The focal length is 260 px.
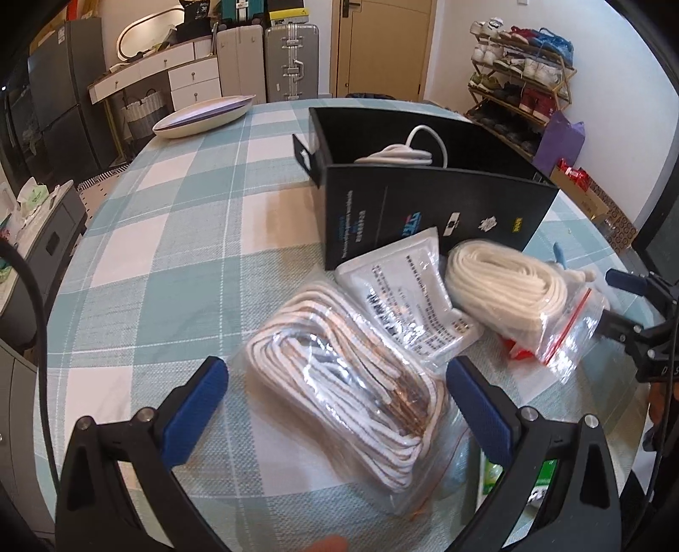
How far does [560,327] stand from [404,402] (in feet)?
0.277

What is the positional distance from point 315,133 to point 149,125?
1936mm

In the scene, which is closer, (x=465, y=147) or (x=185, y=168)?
(x=465, y=147)

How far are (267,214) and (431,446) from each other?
0.198 m

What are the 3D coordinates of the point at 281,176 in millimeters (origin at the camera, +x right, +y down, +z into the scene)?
(-57, -107, 243)

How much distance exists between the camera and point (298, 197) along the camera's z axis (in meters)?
0.219

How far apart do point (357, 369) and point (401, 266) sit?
0.069 m

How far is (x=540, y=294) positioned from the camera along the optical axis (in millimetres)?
105

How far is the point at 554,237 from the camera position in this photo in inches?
8.52

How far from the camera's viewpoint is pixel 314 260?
17.4cm

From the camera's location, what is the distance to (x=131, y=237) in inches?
7.23

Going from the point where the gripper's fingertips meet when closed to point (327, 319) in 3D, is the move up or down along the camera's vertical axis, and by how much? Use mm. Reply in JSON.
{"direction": "up", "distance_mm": 18}

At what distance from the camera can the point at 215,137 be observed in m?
0.323

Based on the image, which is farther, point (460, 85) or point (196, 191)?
point (460, 85)

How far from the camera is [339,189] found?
12.0 cm

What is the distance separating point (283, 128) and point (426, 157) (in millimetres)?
288

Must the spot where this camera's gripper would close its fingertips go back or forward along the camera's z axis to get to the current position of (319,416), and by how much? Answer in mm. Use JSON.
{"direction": "back", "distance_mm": 36}

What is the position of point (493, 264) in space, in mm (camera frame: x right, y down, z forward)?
(94, -11, 137)

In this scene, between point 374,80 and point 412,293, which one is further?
point 374,80

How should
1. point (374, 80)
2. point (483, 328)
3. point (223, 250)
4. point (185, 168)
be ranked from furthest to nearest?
point (374, 80) > point (185, 168) > point (223, 250) > point (483, 328)

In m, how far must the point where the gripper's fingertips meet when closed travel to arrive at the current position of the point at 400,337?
0.035

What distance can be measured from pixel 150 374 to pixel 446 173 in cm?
20.0

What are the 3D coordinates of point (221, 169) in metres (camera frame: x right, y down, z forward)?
(-0.132, -0.128, 0.254)

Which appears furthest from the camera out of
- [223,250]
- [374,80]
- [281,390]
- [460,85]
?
[374,80]

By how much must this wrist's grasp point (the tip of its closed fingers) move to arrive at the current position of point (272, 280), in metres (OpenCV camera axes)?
(-0.041, -0.036, 0.031)

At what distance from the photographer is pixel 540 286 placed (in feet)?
0.355

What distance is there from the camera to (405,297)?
14.6 cm
